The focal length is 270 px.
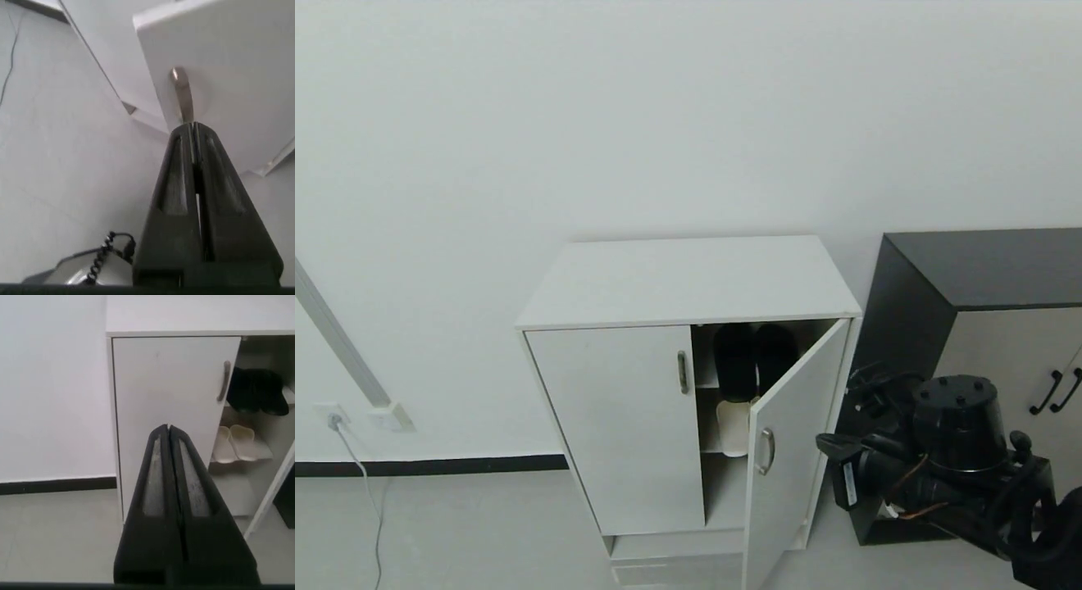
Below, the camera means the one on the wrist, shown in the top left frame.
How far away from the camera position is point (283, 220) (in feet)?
2.66

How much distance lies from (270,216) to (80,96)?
2.859 feet

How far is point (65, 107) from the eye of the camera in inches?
45.57

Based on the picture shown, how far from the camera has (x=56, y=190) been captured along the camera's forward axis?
1115mm

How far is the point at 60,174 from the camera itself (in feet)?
3.69

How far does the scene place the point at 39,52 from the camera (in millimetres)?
1290

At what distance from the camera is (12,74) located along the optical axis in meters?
1.30

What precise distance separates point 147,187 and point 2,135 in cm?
70.6

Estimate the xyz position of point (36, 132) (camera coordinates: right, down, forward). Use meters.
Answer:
(-0.458, -0.060, 1.158)

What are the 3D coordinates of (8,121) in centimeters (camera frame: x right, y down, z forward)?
(-59.9, -11.2, 122.0)

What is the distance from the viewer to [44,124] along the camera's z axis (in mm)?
1155

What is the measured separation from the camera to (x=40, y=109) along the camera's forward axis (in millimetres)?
1189

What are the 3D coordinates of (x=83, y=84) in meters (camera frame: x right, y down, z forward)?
(-0.267, -0.268, 1.170)

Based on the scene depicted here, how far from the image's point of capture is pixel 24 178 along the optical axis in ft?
3.82
